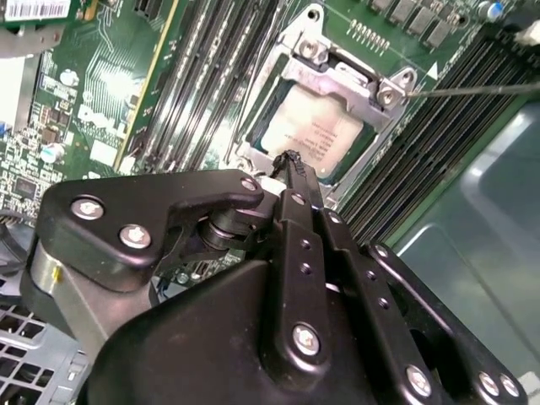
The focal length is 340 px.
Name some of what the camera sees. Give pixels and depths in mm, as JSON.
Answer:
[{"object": "cpu", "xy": [325, 135], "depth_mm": 176}]

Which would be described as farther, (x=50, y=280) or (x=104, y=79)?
(x=104, y=79)

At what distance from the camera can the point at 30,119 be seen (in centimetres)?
17.9

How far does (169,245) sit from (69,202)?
0.100ft

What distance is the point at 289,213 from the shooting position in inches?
4.33

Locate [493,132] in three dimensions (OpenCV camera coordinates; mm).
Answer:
(124, -37, 183)

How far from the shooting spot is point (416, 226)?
0.210 metres

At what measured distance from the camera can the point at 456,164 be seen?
192 mm

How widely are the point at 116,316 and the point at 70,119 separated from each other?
0.153 metres

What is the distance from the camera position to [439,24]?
150mm

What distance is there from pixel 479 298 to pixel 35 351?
267 mm

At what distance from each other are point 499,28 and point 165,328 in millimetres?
184

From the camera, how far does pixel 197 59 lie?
6.36 inches

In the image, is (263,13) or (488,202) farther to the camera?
(488,202)

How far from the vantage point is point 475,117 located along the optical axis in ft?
0.580

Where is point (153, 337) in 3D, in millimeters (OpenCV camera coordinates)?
(-20, 24, 58)

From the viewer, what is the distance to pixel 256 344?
0.218 ft
